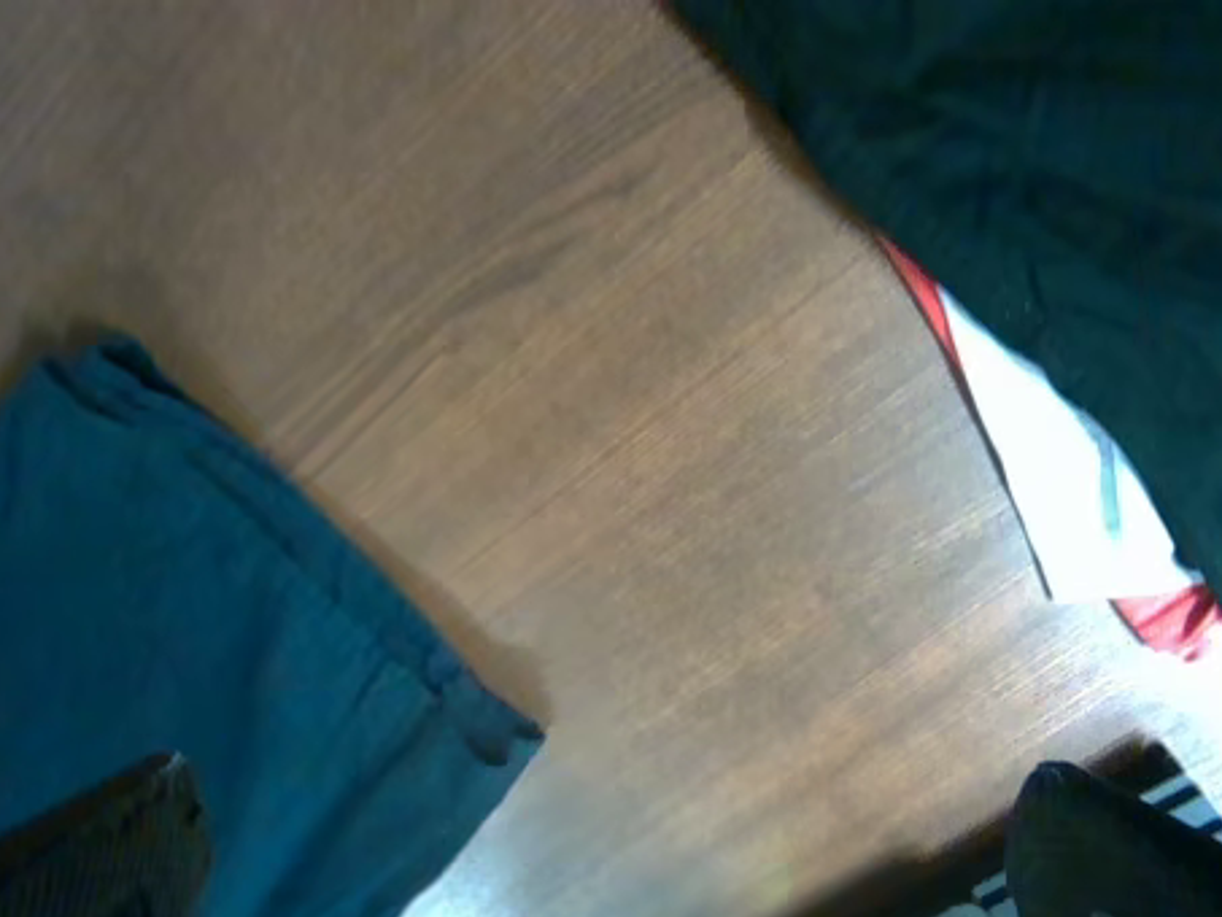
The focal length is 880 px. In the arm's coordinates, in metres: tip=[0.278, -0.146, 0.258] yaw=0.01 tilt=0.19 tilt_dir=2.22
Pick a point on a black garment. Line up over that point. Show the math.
Black garment: at (1169, 176)
Where the gripper would land: (688, 387)
Gap right in the picture ≈ 0.159 m
Gap up in the picture ≈ 0.078 m
Picture right, in the arm's axes = (cos(yaw), sin(yaw)) = (cos(0.01), sin(0.01)) = (1.000, 0.010)
Picture up, in the arm's axes = (-sin(yaw), cos(yaw)) = (-0.010, 1.000)
Move = gap right * picture right + gap up * picture up = 0.159 * (1.000, 0.010) + 0.078 * (-0.010, 1.000) = (0.158, 0.080) m
Goal = tip + move = (0.278, -0.146) + (0.158, 0.080) = (0.436, -0.066) m
Length of the move = sqrt(0.158^2 + 0.080^2) = 0.177 m
Already lined up (within 0.02 m)? 0.177 >= 0.02, so no
